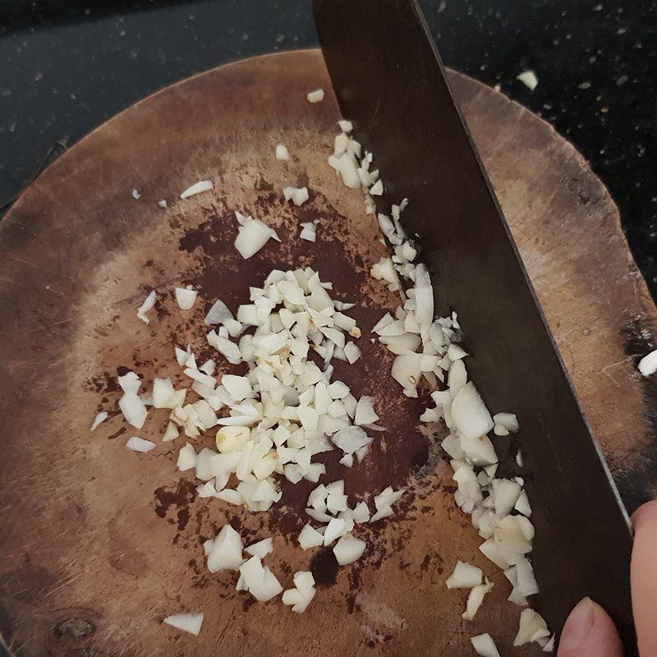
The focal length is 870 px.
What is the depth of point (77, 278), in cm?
27.0
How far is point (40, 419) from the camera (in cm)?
26.1
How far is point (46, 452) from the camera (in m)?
0.26
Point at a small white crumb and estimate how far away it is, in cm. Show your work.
Location: (186, 622)
Endpoints: (163, 619), (201, 624)
Span in the image = √((201 - 163)² + (624 - 619)²) = 38 px
Real span ≈ 1.1 cm
Distance from the camera = focal length × real span / span in the image = 870 × 1.1 / 38 = 25.2 cm
